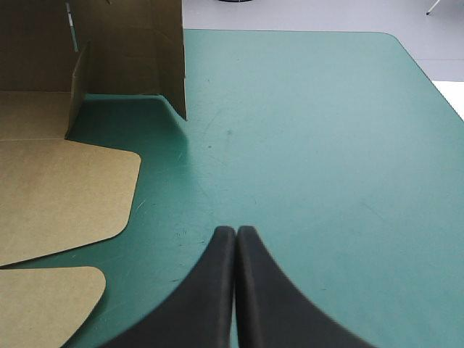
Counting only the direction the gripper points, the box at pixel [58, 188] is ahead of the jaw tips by 0.23 meters.
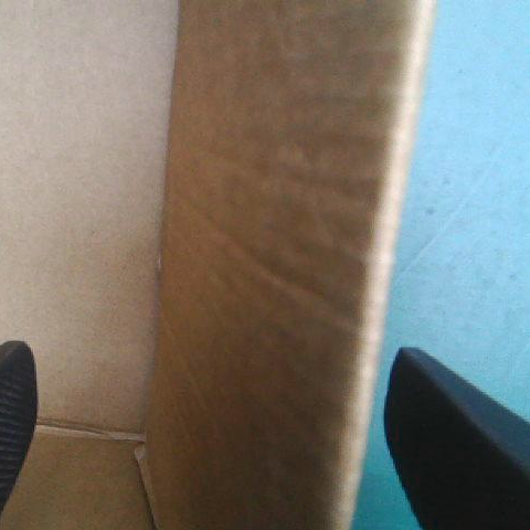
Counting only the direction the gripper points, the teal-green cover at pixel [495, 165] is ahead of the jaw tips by 0.05 meters.
